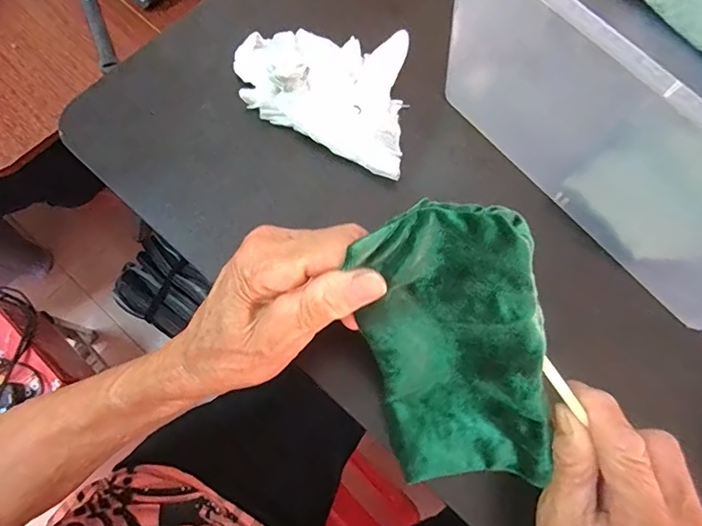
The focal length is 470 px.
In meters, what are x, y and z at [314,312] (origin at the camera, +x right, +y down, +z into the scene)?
(-0.017, 0.023, 0.213)

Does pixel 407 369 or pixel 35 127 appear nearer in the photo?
pixel 407 369

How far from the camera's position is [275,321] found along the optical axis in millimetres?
214

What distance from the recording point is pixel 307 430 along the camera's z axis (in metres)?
0.521

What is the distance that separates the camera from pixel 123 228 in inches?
43.93

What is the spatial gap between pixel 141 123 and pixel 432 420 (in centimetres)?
29.7

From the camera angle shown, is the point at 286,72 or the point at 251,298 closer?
the point at 251,298

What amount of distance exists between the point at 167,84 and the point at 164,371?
0.231 meters

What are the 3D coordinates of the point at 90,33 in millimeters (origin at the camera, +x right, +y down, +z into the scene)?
(-361, -319, 637)

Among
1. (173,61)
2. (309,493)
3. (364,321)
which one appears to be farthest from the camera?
(309,493)

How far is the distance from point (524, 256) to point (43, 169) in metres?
0.906

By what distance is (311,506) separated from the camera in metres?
0.501

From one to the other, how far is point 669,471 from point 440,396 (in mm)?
110

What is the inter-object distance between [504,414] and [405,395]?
0.178 ft

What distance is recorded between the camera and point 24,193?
831mm

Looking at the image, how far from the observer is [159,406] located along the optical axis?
258 mm

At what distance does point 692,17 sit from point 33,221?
1.198 m

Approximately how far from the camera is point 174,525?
1.189 ft

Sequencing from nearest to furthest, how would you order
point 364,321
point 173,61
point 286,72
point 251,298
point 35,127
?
point 251,298, point 364,321, point 286,72, point 173,61, point 35,127

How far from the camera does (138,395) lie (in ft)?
0.827

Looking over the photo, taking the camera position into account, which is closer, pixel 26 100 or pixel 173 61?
pixel 173 61

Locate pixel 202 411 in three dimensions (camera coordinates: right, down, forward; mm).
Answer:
(-159, 159, 502)

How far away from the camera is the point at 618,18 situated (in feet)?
1.327
